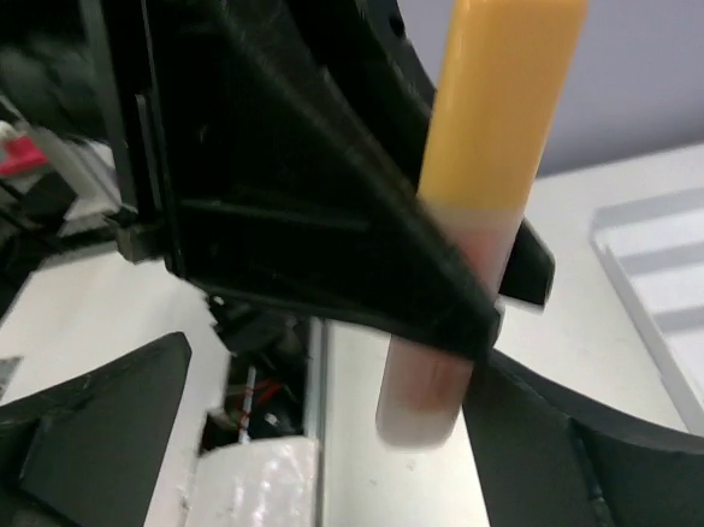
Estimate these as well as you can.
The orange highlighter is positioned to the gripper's right.
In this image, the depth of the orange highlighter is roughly 77 millimetres.
